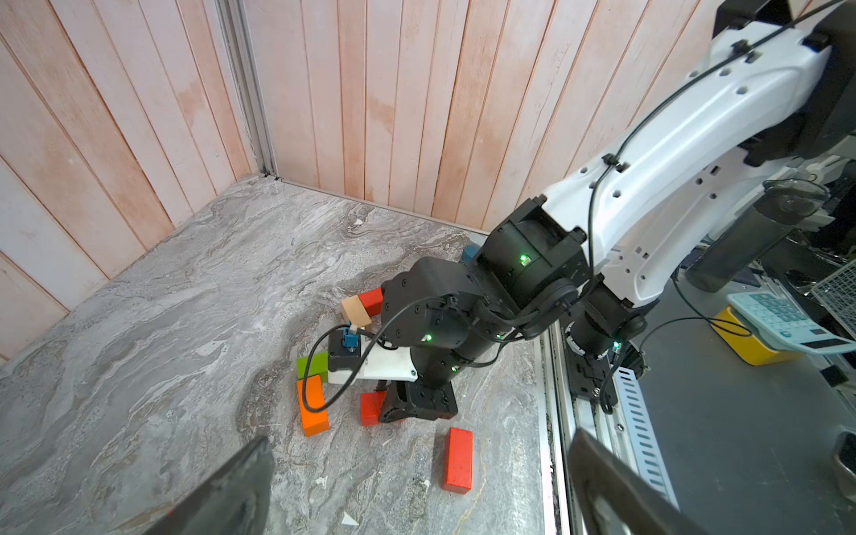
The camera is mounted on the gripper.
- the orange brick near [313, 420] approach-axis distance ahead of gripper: 18.2 cm
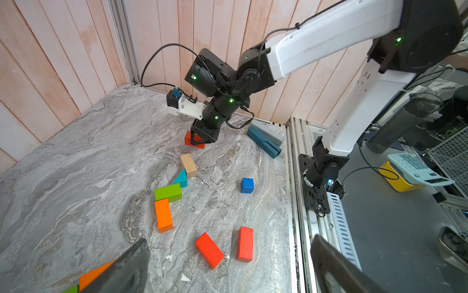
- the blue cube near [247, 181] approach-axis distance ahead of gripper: 30.2 cm
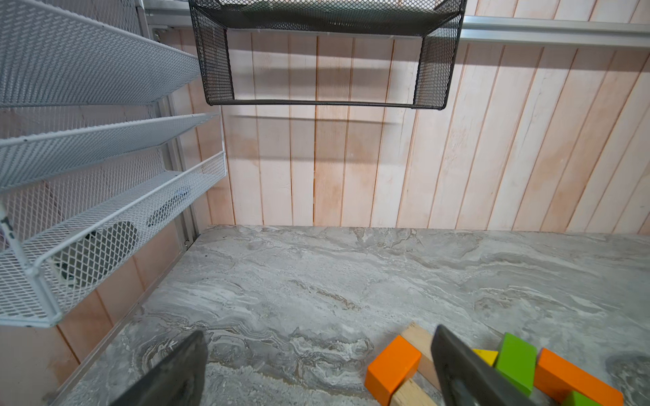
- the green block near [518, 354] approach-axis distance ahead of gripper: 9.3 cm
